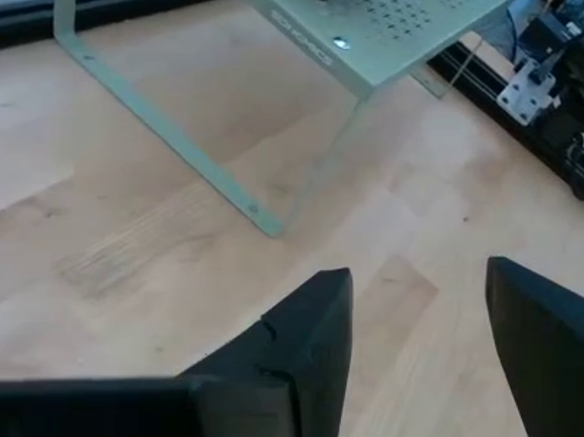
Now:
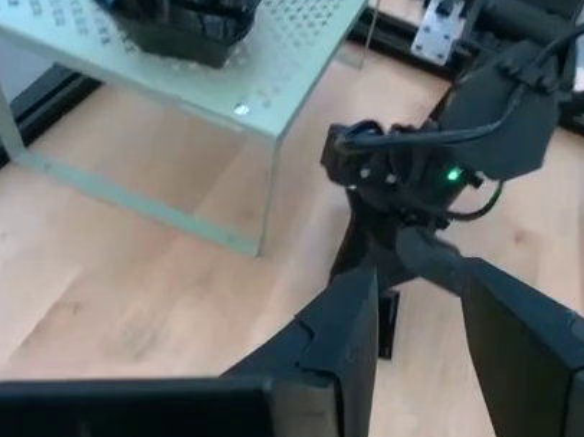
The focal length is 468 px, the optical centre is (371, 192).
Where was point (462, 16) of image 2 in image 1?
[552, 91]
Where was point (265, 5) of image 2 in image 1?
out of view
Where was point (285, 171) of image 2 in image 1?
[334, 163]
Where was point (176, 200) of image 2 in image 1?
[209, 145]
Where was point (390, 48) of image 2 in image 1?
[476, 90]
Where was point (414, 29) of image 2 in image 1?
[504, 83]
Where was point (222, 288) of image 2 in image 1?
[223, 256]
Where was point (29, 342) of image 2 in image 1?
out of view
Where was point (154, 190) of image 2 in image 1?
[190, 126]
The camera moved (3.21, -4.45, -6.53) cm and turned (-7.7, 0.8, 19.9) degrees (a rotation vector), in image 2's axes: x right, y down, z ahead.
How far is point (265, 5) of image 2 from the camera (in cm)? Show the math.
Same point in image 1: out of view, so can't triangulate
Depth by eye ≈ 37.0 cm
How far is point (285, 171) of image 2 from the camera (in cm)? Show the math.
Same point in image 1: (334, 163)
Lens distortion: small
Without the rotation = (334, 163) rotated by (7.7, -0.8, -19.9) degrees = (308, 116)
Parallax in y = 116 - 171 = -55 px
Pixels from centre = 116 - 192 = -76 px
Depth = (focal length · move down - pixels from centre · move ahead) / parallax = (468 · (-4.45) - (-76) · (-6.53)) / (-55) = (-2082.6 - 496.28) / (-55) = -2578.88 / (-55) = 46.9 cm
